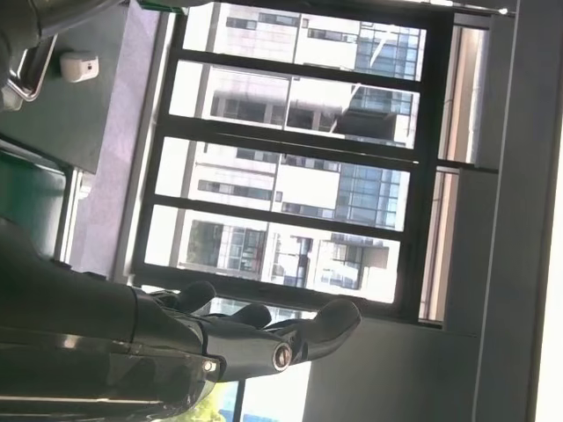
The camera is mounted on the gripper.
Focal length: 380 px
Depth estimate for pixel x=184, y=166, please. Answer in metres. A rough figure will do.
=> 2.87 metres
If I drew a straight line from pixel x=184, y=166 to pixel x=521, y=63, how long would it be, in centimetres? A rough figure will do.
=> 235 centimetres
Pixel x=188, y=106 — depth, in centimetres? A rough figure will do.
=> 291 centimetres
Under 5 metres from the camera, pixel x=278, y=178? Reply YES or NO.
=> YES
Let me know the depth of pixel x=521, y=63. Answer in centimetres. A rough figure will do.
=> 246 centimetres
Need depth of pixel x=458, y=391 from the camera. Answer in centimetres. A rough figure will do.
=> 239 centimetres
